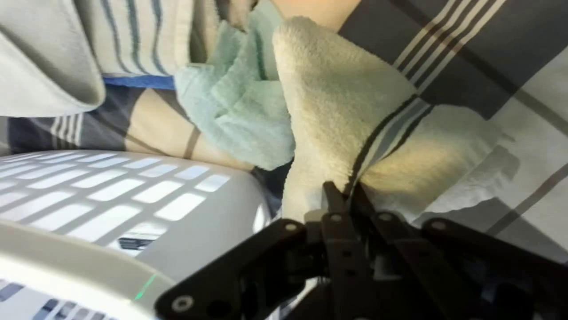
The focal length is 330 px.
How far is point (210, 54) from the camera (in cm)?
30.2
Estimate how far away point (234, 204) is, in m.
0.325
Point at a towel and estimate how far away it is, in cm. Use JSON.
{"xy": [229, 88], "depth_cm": 30.6}
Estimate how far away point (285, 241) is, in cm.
11.2
